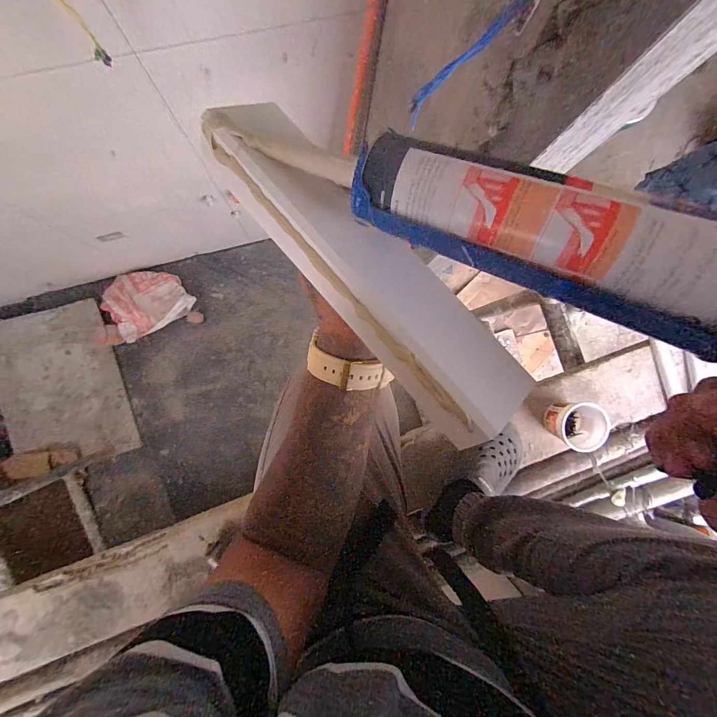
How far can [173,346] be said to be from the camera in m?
1.870

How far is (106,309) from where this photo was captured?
5.939ft

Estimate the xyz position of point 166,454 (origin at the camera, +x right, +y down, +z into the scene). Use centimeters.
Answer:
(-108.4, 54.0, 194.4)

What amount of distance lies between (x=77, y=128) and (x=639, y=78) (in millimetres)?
1681

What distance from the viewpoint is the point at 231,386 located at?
201.6 cm

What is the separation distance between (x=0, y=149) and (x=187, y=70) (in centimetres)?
80.6

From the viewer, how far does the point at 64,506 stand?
134.1cm

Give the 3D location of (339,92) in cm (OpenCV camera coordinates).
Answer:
(-5.6, -78.1, 101.2)

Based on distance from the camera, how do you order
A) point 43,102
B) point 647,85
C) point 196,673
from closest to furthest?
point 196,673
point 647,85
point 43,102

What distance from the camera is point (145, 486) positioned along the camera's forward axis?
1897 millimetres

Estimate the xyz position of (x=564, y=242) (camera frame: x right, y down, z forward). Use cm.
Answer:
(9.3, -5.3, 15.6)

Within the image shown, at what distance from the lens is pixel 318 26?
0.822 metres

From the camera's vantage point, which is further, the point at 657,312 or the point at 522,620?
the point at 522,620

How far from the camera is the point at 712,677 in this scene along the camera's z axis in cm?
28.5

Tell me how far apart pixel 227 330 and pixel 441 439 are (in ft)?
5.083

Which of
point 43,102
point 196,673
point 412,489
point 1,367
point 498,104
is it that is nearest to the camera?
point 196,673

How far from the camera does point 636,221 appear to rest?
14.4 cm

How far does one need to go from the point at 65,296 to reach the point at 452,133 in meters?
1.988

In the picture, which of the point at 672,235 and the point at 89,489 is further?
the point at 89,489

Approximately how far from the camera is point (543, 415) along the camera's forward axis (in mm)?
743

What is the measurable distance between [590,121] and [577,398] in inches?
21.13

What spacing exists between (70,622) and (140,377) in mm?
1371
